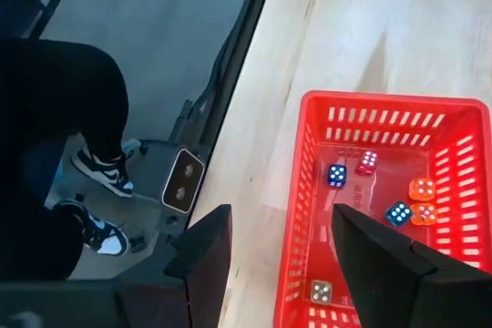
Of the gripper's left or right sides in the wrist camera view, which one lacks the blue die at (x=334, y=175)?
left
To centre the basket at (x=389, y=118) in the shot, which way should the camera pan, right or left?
right
